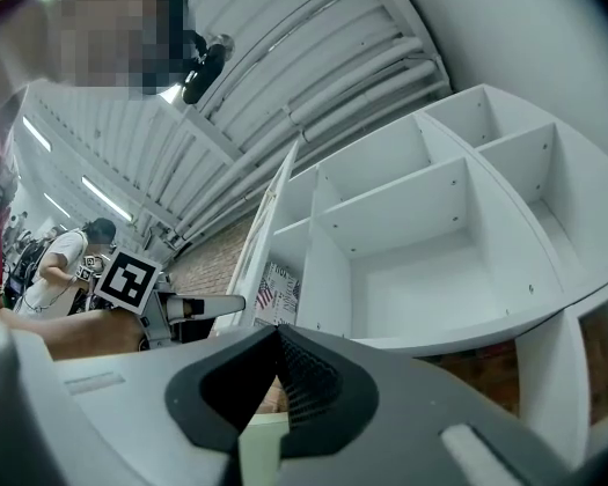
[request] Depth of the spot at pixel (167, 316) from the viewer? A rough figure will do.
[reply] The distance between the lens and the spot at pixel (167, 316) is 7 in.
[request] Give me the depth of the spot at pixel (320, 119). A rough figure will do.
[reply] In camera coordinates, the spot at pixel (320, 119) has a depth of 42 in.
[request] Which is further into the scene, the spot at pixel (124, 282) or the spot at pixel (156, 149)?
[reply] Of the spot at pixel (124, 282) and the spot at pixel (156, 149), the one farther from the camera is the spot at pixel (156, 149).
